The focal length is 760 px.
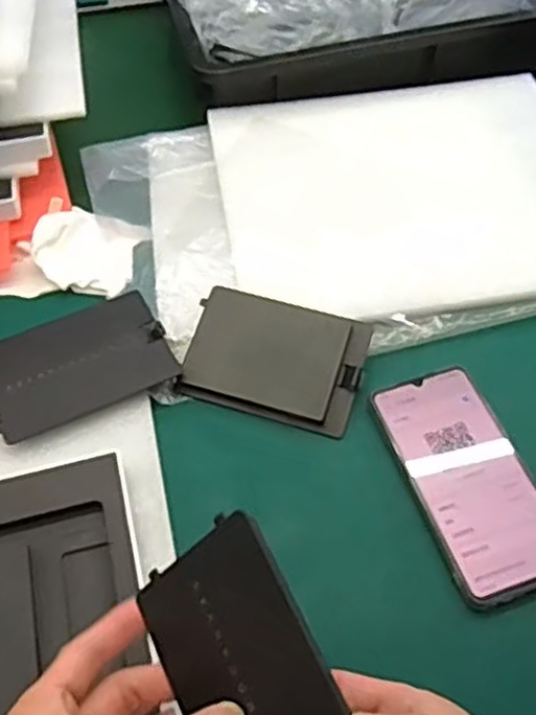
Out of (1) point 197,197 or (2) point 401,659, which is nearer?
(2) point 401,659

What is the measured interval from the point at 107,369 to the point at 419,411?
0.680 ft

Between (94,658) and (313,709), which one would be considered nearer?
(313,709)

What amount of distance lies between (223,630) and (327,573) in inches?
6.44

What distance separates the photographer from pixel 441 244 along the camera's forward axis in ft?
1.896

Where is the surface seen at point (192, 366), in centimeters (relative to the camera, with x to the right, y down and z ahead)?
(-5.1, 0.6, 51.6)

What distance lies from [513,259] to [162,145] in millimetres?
311

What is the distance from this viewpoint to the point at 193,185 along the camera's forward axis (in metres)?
0.619

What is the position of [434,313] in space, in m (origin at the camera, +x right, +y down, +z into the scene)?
(0.117, -0.032, 0.535)

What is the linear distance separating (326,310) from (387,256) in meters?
0.073

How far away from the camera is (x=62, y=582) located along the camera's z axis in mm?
416

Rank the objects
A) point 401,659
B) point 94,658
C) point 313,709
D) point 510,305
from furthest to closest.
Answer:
point 510,305
point 401,659
point 94,658
point 313,709

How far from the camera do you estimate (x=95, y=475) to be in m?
0.451

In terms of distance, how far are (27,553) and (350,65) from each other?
1.586ft

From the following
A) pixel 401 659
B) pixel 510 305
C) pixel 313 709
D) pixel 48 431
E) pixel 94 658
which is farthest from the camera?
pixel 510 305

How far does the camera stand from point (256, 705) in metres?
0.291

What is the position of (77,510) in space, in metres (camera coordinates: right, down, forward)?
(-0.108, 0.086, 0.439)

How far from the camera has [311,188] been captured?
0.612 meters

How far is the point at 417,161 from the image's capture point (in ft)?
2.056

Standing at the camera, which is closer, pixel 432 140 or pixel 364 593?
pixel 364 593

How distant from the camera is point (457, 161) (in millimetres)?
623

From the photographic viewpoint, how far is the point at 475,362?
519 millimetres

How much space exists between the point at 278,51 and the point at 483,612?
472 mm
